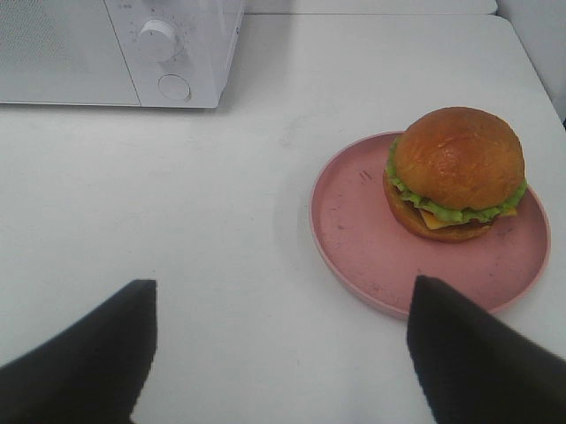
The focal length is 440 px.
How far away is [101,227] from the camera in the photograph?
0.435 meters

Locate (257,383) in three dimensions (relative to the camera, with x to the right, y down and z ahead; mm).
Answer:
(-19, 143, 336)

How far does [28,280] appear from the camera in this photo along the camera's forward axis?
401 mm

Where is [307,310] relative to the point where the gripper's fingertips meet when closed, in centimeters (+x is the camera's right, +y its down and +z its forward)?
(2.0, 6.6, 25.1)

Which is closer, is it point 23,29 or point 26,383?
point 26,383

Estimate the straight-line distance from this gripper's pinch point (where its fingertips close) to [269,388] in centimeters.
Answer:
24.2

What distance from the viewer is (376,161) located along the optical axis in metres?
0.464

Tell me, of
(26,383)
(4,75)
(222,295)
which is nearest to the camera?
(26,383)

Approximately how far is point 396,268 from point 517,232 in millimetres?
117

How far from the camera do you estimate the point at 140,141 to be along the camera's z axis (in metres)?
0.510

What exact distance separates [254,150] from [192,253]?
5.63 inches

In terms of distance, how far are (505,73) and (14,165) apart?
0.599 meters

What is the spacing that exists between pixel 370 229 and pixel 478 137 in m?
0.125

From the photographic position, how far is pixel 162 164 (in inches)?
19.16

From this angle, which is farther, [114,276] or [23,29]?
[23,29]

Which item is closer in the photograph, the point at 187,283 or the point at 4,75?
the point at 187,283

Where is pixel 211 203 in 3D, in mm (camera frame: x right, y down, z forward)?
(-73, 9, 449)

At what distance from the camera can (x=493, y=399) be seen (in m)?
0.080

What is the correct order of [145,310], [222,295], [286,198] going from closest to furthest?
[145,310] < [222,295] < [286,198]

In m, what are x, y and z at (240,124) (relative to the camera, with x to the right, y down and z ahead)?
(-0.050, -0.083, 0.524)

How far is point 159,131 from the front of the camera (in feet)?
1.709

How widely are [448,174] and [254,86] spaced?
0.305 m

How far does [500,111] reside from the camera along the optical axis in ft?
1.719

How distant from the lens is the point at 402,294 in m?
0.373

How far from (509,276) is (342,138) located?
22.1 cm

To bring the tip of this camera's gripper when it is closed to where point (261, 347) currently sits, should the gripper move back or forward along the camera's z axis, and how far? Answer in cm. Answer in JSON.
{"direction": "forward", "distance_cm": 23.3}

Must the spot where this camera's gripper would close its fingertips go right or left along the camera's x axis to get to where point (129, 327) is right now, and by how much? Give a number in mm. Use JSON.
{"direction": "left", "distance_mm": 34}
